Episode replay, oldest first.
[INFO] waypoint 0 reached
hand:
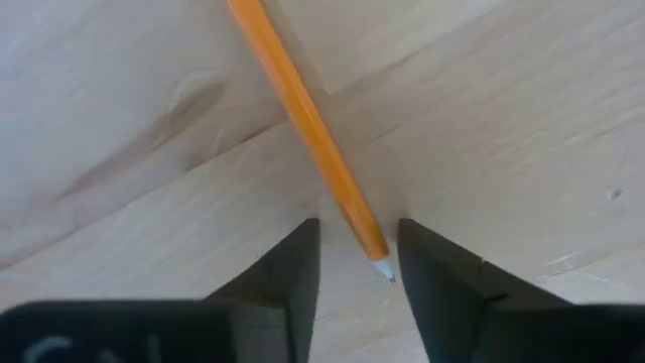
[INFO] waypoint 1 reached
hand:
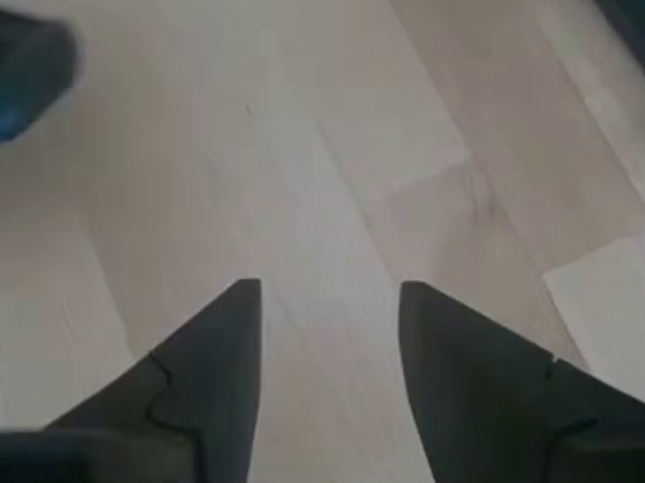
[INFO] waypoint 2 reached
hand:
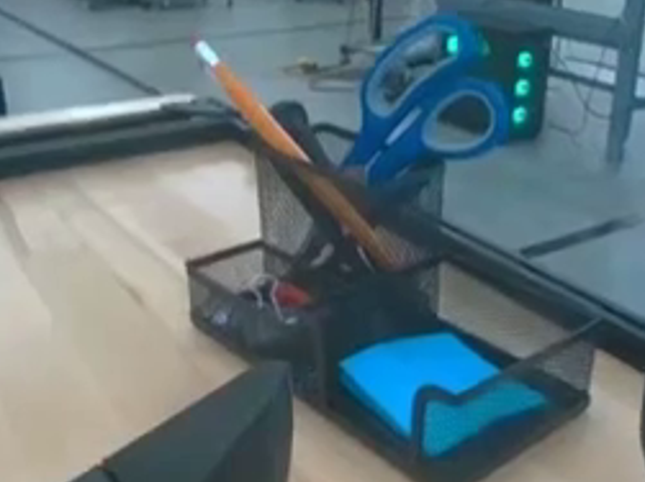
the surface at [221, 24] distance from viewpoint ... 477.4 cm.
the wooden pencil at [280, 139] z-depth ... 46.4 cm.
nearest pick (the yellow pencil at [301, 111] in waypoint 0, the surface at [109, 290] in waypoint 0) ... The yellow pencil at [301, 111] in waypoint 0.
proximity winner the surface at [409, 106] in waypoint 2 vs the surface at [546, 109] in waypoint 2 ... The surface at [409, 106] in waypoint 2.
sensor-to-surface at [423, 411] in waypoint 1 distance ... 9.7 cm.
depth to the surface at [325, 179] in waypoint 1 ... 22.4 cm.
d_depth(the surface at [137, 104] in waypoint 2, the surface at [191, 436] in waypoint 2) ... 81.8 cm.
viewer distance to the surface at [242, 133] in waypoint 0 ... 9.0 cm.
